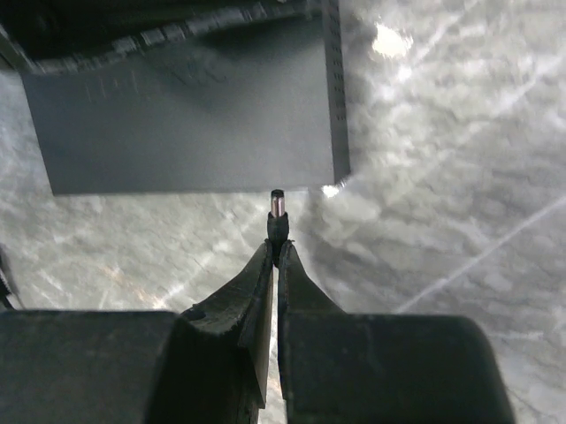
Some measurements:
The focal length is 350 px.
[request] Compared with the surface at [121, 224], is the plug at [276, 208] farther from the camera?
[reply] No.
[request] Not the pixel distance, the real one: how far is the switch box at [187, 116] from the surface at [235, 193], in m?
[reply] About 0.046 meters.
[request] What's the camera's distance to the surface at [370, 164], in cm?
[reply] About 14.5 centimeters.
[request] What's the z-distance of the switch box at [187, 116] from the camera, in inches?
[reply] About 5.6 inches.
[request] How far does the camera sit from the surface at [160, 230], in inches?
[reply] About 7.8 inches.
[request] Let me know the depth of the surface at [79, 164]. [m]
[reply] About 0.174 meters.
